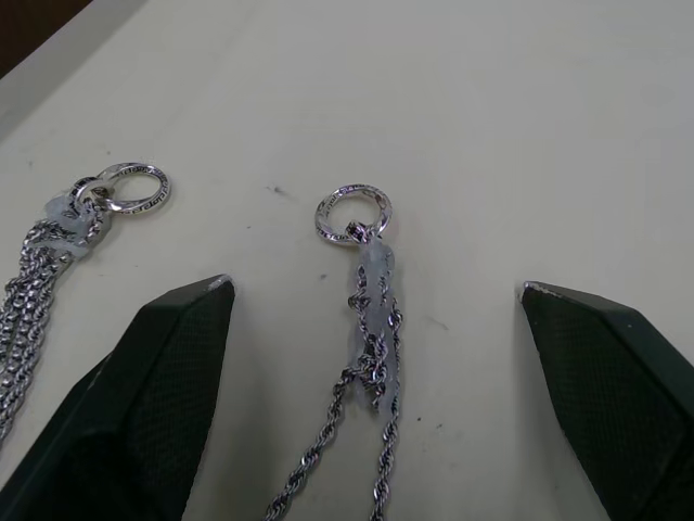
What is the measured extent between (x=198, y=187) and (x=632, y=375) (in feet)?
0.373

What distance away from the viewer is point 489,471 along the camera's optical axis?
8.5 centimetres

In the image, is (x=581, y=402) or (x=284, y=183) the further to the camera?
(x=284, y=183)

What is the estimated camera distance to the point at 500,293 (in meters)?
0.107

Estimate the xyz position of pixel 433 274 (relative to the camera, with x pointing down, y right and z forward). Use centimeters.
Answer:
(0.4, 2.3, 11.0)

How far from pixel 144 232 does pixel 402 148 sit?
81mm

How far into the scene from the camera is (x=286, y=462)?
0.085 m

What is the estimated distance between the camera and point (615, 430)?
6.8cm

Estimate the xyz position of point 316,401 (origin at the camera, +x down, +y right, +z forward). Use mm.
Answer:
(31, -6, 92)

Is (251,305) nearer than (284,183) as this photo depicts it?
Yes

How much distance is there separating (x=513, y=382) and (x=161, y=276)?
0.090 metres

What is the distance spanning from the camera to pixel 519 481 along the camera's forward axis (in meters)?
0.084

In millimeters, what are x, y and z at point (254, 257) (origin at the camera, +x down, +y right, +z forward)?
(0, -24, 112)

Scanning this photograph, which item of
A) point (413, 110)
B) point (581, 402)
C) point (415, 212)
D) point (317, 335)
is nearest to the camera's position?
point (581, 402)

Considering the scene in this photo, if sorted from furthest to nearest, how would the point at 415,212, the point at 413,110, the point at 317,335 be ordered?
the point at 413,110 > the point at 415,212 > the point at 317,335

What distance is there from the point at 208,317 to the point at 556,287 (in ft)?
0.250

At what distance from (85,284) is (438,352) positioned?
8.9 cm

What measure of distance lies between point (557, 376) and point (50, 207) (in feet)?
0.425

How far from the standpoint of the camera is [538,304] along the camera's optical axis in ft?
0.308

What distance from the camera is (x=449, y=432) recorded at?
0.291 ft

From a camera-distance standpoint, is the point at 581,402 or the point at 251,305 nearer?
the point at 581,402

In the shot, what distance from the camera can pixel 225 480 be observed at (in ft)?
0.271

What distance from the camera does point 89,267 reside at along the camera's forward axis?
109 mm
